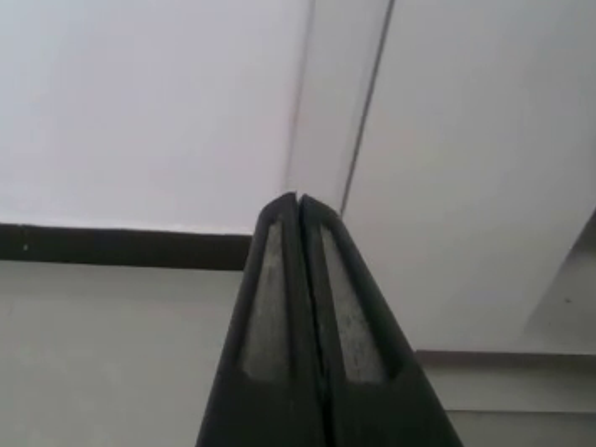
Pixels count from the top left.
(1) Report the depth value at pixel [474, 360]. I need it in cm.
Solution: about 69.5cm
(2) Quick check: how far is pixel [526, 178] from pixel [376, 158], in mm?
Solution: about 126mm
